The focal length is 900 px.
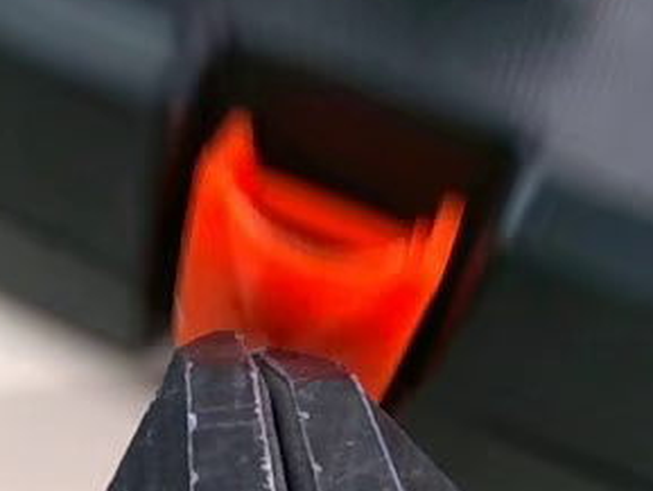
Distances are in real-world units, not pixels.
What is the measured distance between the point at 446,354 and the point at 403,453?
3.3 centimetres

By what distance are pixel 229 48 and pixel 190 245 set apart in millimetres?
23

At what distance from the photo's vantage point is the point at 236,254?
10.0cm

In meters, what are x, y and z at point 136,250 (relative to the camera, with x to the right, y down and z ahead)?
(-0.024, 0.000, 0.112)

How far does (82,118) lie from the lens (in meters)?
0.101

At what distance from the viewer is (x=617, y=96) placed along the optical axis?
0.351 feet

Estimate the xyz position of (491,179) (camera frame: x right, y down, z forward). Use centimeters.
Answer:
(1.7, -0.7, 10.0)

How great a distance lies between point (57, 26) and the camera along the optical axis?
98 millimetres

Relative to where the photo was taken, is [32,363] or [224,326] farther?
[32,363]

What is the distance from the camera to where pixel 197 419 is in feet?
0.238

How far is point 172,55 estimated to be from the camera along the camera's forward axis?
9.7 centimetres

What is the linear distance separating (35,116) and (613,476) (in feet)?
0.263

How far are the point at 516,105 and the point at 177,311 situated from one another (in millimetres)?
49

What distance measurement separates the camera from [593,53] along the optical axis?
4.41 inches

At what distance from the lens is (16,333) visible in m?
0.134

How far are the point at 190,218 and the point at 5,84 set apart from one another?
2.7 centimetres

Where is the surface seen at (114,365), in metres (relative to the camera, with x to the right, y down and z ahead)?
(-0.032, 0.018, 0.133)

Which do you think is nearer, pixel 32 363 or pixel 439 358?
pixel 439 358

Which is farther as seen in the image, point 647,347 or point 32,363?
point 32,363

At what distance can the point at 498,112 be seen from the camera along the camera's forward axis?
100 millimetres

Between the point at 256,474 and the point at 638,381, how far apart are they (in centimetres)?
5.1
